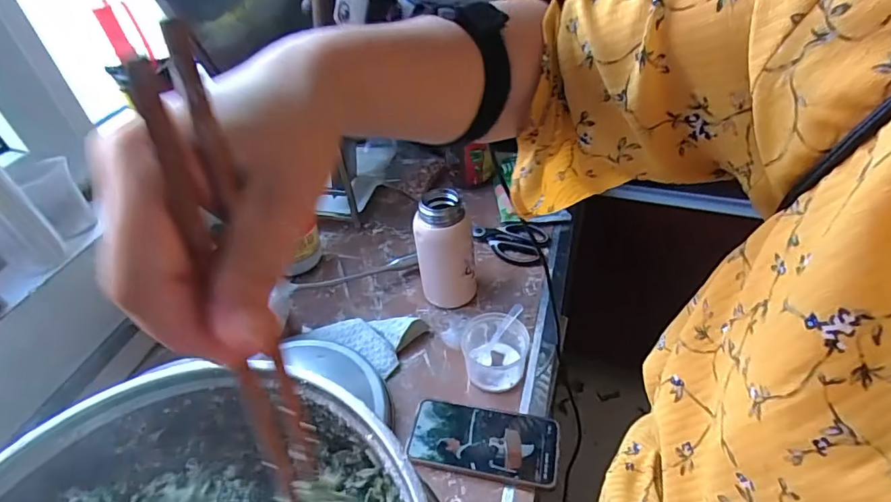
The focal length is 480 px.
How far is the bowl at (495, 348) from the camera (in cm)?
60.0
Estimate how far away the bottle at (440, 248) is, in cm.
66.8
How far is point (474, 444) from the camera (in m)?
0.538
